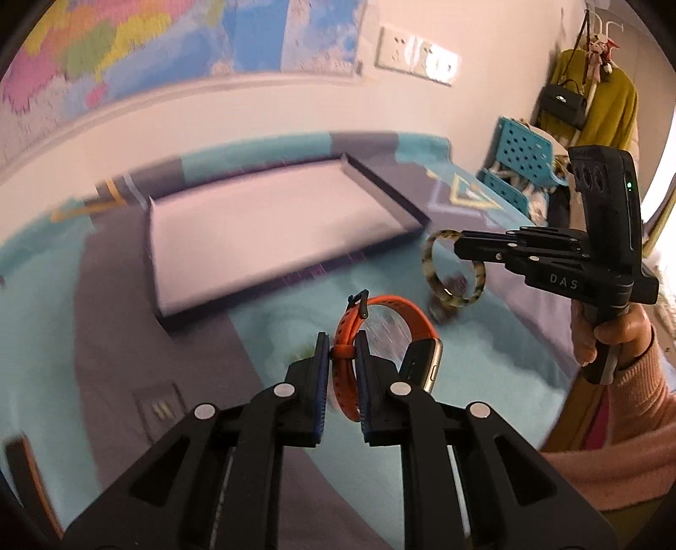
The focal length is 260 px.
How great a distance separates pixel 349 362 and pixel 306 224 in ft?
0.689

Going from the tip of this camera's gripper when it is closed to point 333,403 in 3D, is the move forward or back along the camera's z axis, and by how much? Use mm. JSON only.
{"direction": "forward", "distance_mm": 42}

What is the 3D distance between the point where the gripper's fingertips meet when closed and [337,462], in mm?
94

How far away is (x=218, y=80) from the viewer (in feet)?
0.850

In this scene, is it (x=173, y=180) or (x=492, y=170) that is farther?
(x=492, y=170)

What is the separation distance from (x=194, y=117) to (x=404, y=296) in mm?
365

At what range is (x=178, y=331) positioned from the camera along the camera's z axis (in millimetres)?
181

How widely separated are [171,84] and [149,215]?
0.188 metres

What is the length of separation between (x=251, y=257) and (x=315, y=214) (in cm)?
10.2

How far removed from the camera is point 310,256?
0.264 meters

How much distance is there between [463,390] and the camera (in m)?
0.188

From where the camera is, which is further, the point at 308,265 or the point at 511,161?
the point at 511,161

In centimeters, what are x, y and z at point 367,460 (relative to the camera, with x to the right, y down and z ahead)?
(1.9, 12.9, 14.5)

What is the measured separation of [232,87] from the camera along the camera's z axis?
0.916 ft

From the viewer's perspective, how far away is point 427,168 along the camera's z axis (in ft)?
1.572

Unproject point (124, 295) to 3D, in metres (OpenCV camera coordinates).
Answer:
(-0.213, 0.023, 0.192)

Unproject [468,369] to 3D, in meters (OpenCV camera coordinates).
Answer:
(0.116, 0.087, 0.202)

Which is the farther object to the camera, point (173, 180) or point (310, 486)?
point (173, 180)

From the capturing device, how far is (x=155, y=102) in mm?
226

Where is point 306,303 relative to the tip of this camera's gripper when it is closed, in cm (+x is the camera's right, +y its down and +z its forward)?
(-2.9, -0.8, 9.6)

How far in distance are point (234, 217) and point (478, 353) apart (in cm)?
30.3

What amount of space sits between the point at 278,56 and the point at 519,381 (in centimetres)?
51.1

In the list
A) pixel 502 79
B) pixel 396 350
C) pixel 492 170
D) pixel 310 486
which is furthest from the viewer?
pixel 492 170

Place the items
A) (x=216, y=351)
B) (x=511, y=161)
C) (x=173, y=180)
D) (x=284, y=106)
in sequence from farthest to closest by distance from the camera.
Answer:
(x=511, y=161)
(x=284, y=106)
(x=173, y=180)
(x=216, y=351)

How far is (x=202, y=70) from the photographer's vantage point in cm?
23.5

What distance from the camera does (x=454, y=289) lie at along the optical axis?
260 mm

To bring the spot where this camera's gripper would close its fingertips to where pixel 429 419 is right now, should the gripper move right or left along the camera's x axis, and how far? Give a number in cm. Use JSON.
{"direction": "right", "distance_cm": 2.5}
